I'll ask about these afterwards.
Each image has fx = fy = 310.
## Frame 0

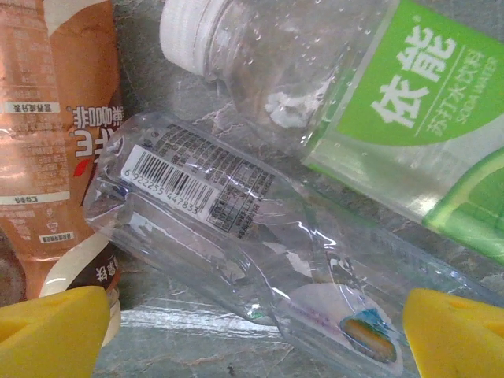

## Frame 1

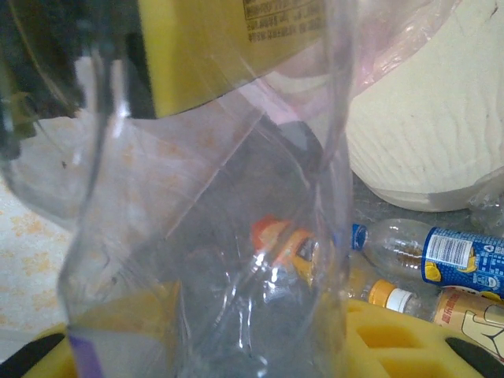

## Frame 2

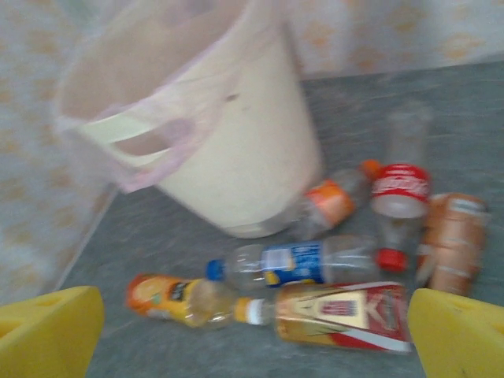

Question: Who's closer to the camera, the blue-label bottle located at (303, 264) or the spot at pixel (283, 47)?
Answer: Looking at the blue-label bottle located at (303, 264) and the spot at pixel (283, 47), the camera sits closer to the spot at pixel (283, 47).

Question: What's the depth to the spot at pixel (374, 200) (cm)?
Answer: The spot at pixel (374, 200) is at a depth of 39.3 cm.

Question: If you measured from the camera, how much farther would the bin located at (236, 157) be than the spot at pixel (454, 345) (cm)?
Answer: The depth of the bin located at (236, 157) exceeds that of the spot at pixel (454, 345) by 24.4 cm.

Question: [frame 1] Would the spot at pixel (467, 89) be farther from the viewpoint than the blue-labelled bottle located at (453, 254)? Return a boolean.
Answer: false

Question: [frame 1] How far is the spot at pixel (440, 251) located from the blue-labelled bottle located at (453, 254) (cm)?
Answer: Taking depth into account, the spot at pixel (440, 251) and the blue-labelled bottle located at (453, 254) are 1.0 cm apart.

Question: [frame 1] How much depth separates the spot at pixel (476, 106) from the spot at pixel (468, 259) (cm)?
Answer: The depth of the spot at pixel (468, 259) exceeds that of the spot at pixel (476, 106) by 5.1 cm.

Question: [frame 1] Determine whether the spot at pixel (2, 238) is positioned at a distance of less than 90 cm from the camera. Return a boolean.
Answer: true

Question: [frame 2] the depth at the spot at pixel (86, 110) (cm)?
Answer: The distance from the camera to the spot at pixel (86, 110) is 37.3 cm.

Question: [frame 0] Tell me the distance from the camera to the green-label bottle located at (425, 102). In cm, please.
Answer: The green-label bottle located at (425, 102) has a depth from the camera of 8.0 cm.

